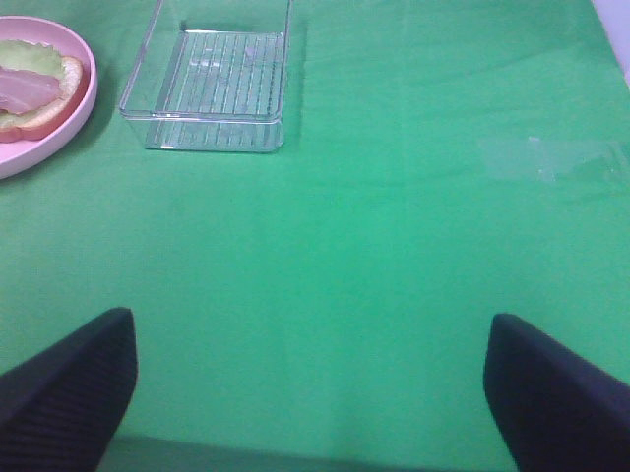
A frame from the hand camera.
Input: find the forward offset of the bread from the fingertips along the gripper's pointing direction
(A) 6.6 in
(B) 3.4 in
(C) 12.6 in
(D) 1.8 in
Output: C
Input: Find the left/right offset of the bread relative to the tips of the gripper.
(A) 9.0 in right
(B) 9.0 in left
Output: B
